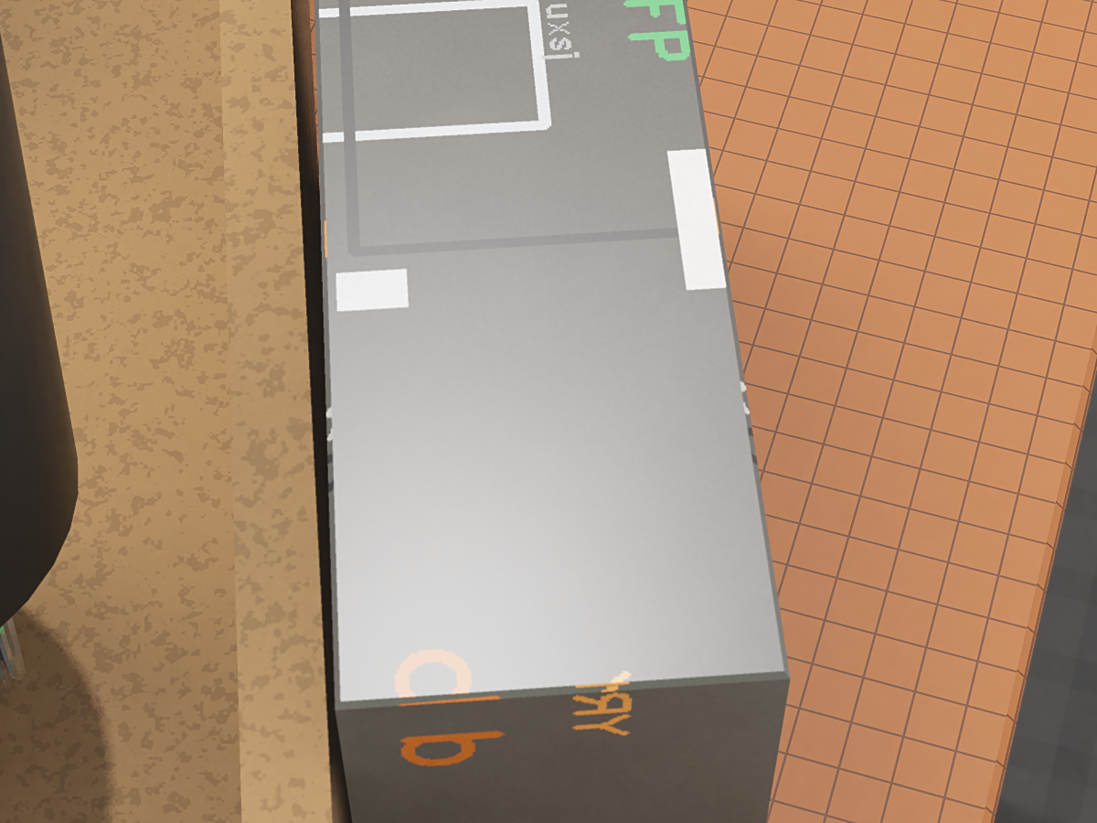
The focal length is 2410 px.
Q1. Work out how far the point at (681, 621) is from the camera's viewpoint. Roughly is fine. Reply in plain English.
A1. Maybe 32 centimeters.

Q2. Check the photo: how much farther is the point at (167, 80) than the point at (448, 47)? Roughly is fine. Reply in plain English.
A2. 12 centimeters, approximately.

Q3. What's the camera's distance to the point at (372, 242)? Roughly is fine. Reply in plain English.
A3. Estimated at 35 centimeters.

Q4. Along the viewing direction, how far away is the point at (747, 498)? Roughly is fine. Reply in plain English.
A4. Its depth is about 33 centimeters.

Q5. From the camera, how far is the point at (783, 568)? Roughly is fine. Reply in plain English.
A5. It's 43 centimeters away.

